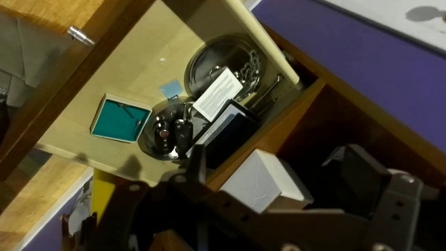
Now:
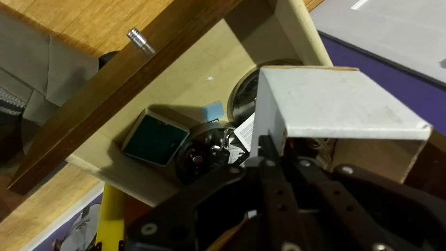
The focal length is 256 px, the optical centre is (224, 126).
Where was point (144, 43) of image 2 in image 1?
[85, 38]
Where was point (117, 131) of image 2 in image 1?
[85, 116]
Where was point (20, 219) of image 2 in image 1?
[27, 199]
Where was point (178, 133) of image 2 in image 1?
[141, 112]
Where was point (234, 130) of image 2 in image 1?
[193, 104]
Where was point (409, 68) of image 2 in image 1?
[377, 21]
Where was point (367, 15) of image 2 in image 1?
out of view
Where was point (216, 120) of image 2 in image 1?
[176, 96]
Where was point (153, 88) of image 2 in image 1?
[109, 74]
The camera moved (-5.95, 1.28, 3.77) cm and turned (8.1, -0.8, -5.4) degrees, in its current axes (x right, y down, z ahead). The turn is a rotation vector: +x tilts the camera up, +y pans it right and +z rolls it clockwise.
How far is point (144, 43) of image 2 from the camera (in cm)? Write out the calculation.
In image 1: (85, 38)
Lens distortion: small
Corrected for the turn = (85, 38) rotated by (-8.1, 0.8, 5.4) degrees = (102, 66)
Shift in x = 102 - 144 = -42 px
Pixels from centre = 102 - 224 = -122 px
Depth = (focal length · move right - pixels from centre · move ahead) / shift = (256 · (-5.95) - (-122) · 3.77) / (-42) = (-1523.2 - (-459.94)) / (-42) = -1063.26 / (-42) = 25.3 cm
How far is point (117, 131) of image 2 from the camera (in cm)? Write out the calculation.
In image 1: (85, 116)
Lens distortion: small
Corrected for the turn = (85, 116) rotated by (-8.1, 0.8, 5.4) degrees = (89, 139)
Shift in x = 89 - 117 = -28 px
Pixels from centre = 89 - 224 = -135 px
Depth = (focal length · move right - pixels from centre · move ahead) / shift = (256 · (-5.95) - (-135) · 3.77) / (-28) = (-1523.2 - (-508.95)) / (-28) = -1014.25 / (-28) = 36.2 cm
